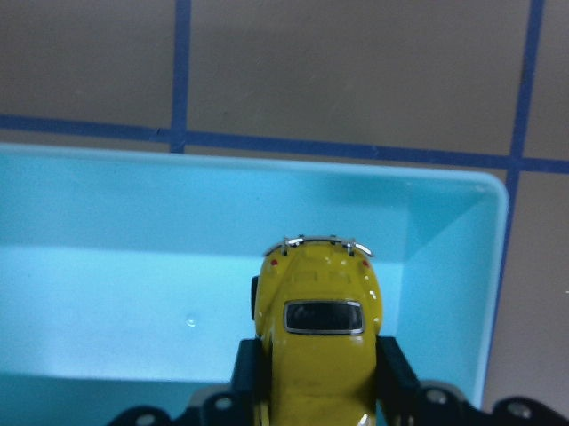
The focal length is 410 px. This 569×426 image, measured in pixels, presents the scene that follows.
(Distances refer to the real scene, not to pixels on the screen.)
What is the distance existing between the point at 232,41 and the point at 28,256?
0.661 feet

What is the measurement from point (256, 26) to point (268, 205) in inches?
4.71

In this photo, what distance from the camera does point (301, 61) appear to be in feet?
0.91

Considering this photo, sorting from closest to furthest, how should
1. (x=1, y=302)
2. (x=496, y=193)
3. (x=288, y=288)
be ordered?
1. (x=288, y=288)
2. (x=496, y=193)
3. (x=1, y=302)

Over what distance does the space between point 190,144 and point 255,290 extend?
14.5cm

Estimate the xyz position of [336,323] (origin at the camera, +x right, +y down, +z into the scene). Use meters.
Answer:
(0.015, 0.037, 0.134)

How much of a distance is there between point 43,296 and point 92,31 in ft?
0.60

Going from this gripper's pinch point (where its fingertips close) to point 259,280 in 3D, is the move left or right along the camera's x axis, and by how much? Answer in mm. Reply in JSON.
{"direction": "left", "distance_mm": 22}

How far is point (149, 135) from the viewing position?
0.28m

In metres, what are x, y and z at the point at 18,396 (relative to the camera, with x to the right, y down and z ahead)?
(-0.197, 0.135, 0.295)

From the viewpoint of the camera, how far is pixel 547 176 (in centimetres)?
29.7

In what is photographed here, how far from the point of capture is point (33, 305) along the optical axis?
0.29 meters

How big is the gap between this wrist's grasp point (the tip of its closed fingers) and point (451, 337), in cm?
10.7

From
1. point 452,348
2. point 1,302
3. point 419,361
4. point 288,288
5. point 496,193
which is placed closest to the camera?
point 288,288

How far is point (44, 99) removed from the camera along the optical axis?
271 mm

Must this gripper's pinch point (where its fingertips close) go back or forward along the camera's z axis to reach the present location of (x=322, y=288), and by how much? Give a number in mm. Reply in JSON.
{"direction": "back", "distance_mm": 20}

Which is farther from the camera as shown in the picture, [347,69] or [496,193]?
[347,69]

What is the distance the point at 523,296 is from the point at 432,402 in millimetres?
243

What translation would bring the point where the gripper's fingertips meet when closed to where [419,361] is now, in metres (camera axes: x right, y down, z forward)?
(0.072, 0.038, 0.105)

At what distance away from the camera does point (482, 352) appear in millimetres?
204

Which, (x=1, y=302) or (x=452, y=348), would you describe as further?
(x=1, y=302)

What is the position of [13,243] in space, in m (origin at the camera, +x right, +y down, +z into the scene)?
(-0.188, 0.023, 0.279)

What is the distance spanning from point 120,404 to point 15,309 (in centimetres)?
10.1

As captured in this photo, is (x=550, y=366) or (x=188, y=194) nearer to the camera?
(x=188, y=194)

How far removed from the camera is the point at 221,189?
0.914ft

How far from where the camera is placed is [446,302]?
237mm

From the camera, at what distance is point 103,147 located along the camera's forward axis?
27.5 cm
